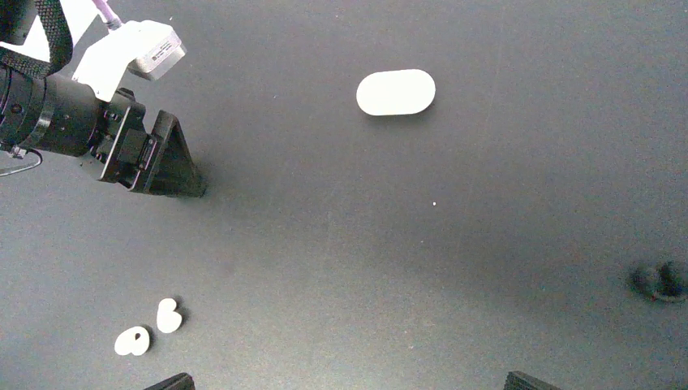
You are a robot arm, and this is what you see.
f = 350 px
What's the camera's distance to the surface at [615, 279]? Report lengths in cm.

Its depth is about 21.2 cm.

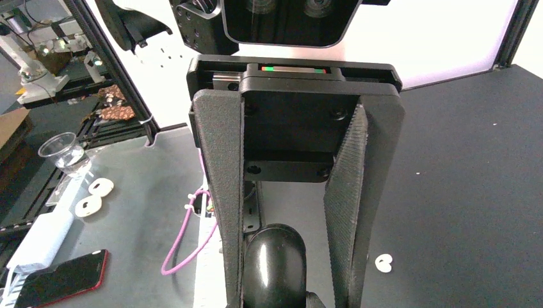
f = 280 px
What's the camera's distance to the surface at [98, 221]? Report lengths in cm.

Its depth is about 60.0 cm.

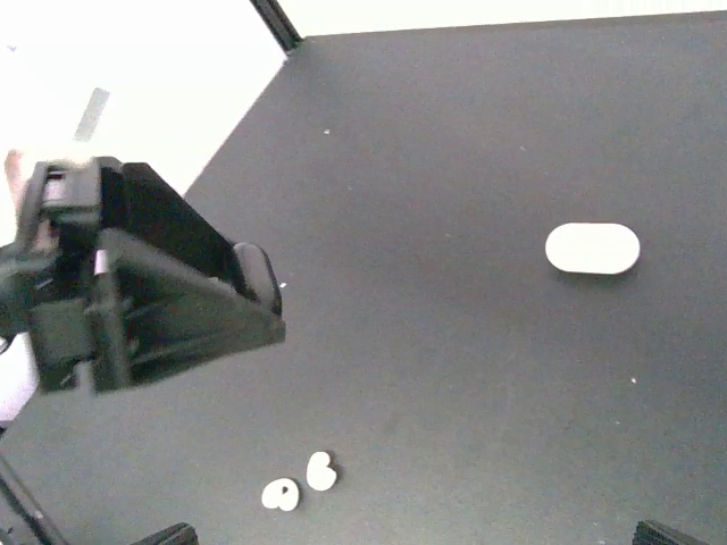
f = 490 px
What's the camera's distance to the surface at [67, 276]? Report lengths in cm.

Its depth is about 19.4 cm.

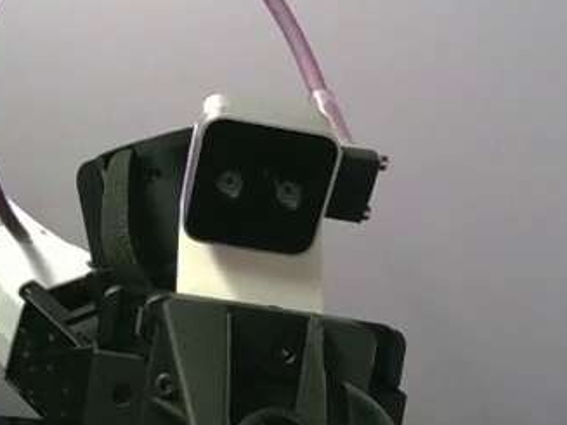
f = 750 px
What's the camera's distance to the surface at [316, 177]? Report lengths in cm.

Its depth is about 22.5 cm.

